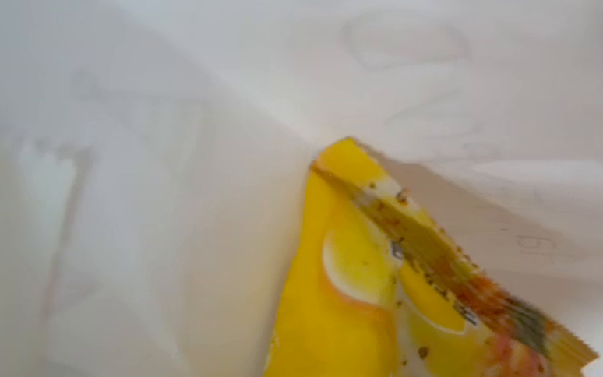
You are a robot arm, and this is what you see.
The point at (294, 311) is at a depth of 10.7 cm.
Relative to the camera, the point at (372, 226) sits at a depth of 11.4 cm.
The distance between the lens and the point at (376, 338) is 10.5 cm.
